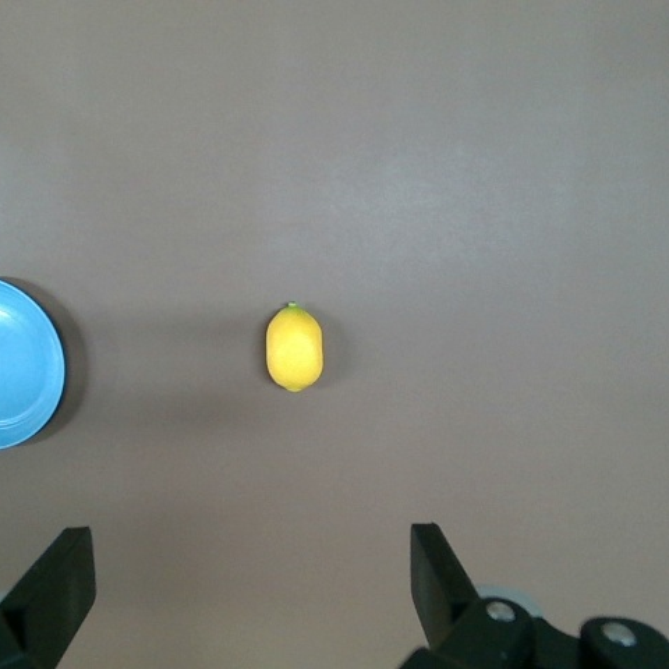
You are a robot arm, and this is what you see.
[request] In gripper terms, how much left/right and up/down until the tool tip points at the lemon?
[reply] The move is 1.8cm right and 2.2cm up.
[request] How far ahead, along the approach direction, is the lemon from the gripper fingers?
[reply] 38.0cm in the pointing direction.
